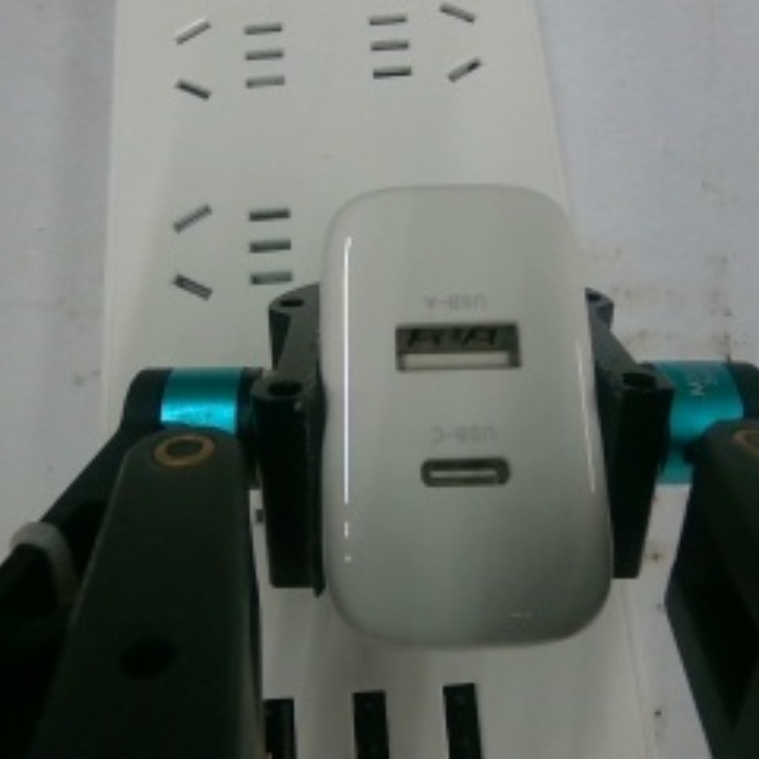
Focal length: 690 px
- Looking at the picture, what's the actual width of the white charger at (466,482)?
- 1.4in
- Need to know how long the white charger at (466,482) is before moving on.
- 2.5in
- Measure how far the white charger at (466,482) and the power strip at (302,102) are from each other.
- 3.4in
